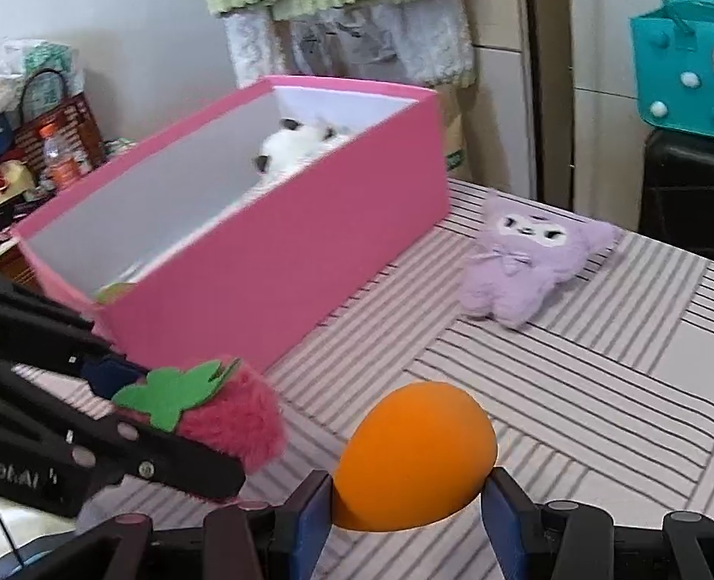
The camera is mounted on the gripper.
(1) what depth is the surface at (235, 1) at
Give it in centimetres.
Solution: 88.5
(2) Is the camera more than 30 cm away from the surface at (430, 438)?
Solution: No.
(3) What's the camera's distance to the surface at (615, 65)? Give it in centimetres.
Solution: 95.3
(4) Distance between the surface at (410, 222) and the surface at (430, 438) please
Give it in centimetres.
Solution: 30.5
